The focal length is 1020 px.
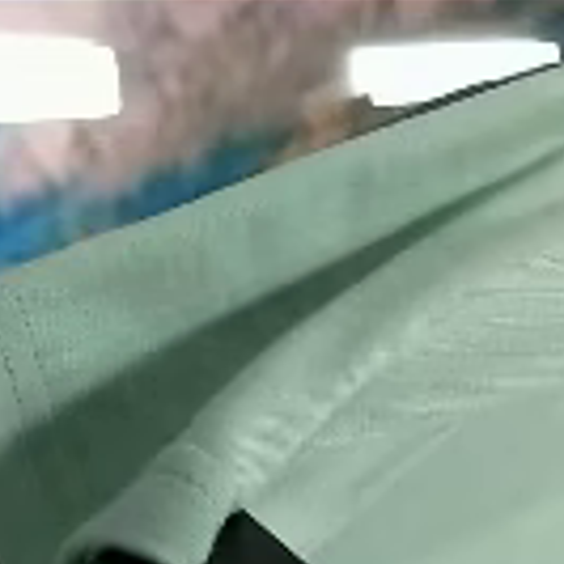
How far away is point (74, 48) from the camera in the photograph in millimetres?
250

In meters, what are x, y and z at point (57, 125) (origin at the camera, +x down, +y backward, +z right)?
(-0.038, -0.247, -0.054)

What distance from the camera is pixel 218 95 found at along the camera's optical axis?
276mm

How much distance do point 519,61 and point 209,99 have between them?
0.137m

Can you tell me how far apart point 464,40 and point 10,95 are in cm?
16.4

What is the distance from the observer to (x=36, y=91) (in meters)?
0.244

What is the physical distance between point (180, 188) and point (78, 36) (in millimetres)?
47

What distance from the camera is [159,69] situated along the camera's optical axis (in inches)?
10.41

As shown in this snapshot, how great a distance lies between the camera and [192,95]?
271 millimetres

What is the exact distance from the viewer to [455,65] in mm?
342

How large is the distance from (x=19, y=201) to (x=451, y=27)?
16.3 centimetres

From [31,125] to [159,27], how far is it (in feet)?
0.145

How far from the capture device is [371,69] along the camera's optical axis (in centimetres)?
31.4

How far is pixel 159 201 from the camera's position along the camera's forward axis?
10.51 inches

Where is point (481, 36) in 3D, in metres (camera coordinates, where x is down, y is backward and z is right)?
(-0.080, -0.349, 0.065)

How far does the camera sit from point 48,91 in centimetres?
24.6

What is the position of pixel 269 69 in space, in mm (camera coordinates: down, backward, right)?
(-58, -287, -4)

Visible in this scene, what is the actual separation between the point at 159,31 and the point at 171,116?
21 millimetres
